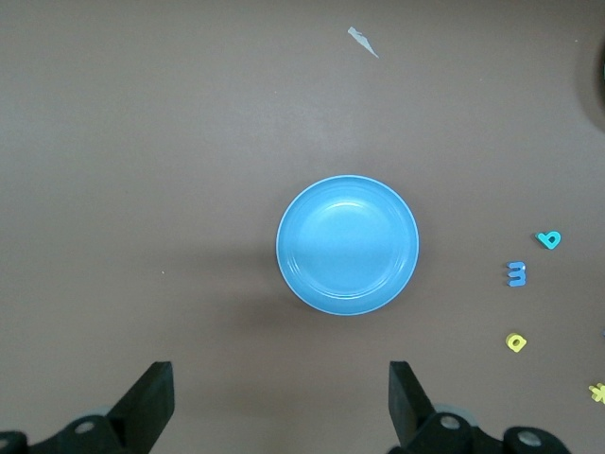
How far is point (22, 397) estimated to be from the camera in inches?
21.74

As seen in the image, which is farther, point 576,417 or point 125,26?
point 576,417

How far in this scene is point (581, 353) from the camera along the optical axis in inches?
22.14

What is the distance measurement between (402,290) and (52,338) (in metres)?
0.53

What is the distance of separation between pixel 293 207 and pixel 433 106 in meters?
0.24

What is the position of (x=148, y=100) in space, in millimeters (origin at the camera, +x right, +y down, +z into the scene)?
(-215, -179, 500)

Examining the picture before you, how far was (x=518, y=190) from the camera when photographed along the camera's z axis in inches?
20.77

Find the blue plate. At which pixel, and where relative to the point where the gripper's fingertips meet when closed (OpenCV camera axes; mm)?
(347,243), offset (71, -45, 362)

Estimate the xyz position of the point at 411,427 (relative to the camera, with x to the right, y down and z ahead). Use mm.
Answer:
(35, 64, 119)

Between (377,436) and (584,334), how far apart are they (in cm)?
35.6

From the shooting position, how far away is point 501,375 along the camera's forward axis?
56.4cm

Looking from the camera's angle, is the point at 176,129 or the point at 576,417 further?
the point at 576,417

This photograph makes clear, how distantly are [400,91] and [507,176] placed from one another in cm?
19.7

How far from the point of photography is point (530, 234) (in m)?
0.54

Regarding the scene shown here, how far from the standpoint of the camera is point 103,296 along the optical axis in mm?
535

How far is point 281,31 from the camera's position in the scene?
49.2 cm

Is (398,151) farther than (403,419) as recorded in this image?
Yes

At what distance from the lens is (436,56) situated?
0.50 metres
